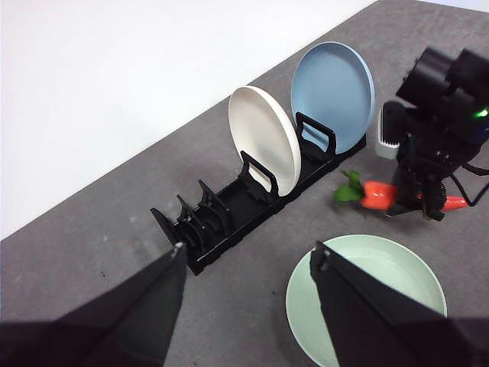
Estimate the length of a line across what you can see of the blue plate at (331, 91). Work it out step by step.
True span: about 14.4 cm
Edge pixels: (314, 119), (362, 59)
Span in pixels = sqrt((362 - 314)^2 + (119 - 59)^2) = 77 px
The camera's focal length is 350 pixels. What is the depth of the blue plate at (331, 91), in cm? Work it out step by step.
Distance from the camera = focal length * true span / span in pixels = 350 * 14.4 / 77 = 65.5 cm
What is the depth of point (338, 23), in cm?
103.6
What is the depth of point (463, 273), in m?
0.474
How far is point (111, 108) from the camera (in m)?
0.789
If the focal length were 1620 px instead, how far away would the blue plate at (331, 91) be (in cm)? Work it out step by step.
Distance from the camera = focal length * true span / span in pixels = 1620 * 14.4 / 77 = 303.0 cm
